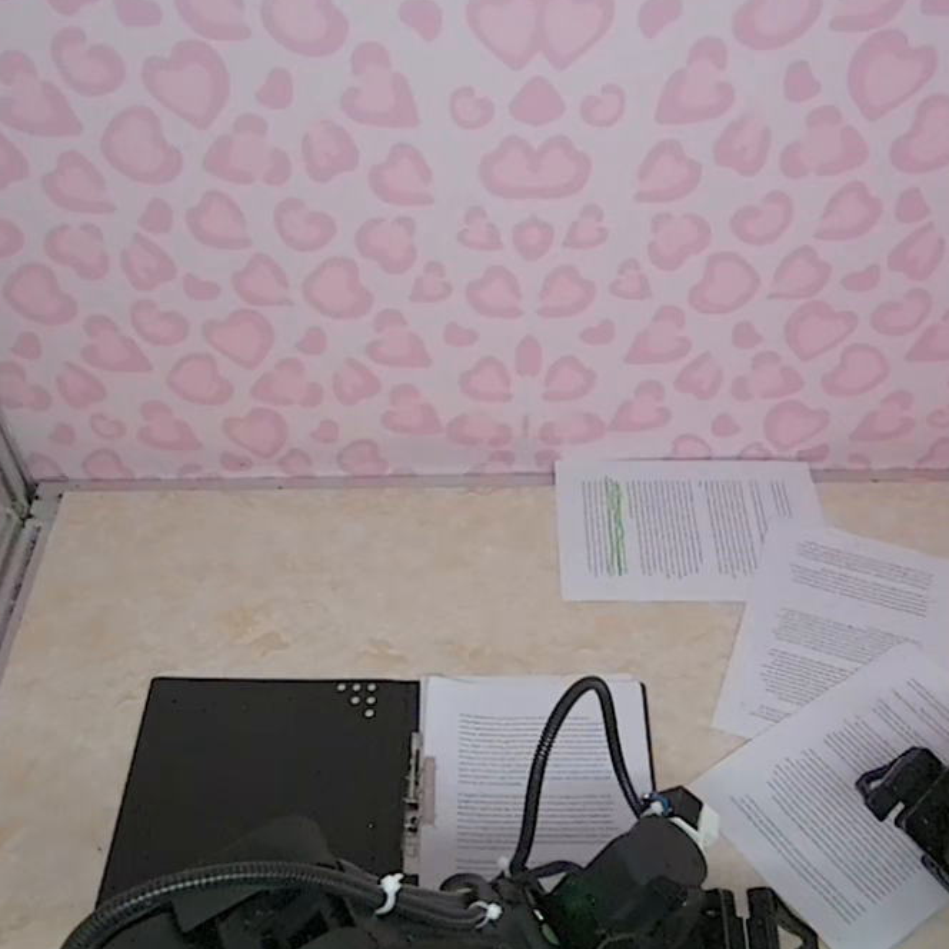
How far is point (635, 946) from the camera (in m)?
0.726
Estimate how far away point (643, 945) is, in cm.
73.0
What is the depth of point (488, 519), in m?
1.208
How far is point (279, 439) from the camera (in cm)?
122.4
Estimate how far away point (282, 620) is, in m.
1.115
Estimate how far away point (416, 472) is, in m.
1.264
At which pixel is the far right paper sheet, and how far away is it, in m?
(835, 618), 1.110 m
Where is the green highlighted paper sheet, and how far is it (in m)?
(628, 532), 1.190 m
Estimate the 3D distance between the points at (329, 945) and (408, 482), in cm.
82.8
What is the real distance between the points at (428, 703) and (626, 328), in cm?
44.3
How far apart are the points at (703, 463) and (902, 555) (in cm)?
24.2
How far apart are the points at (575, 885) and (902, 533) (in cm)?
69.2
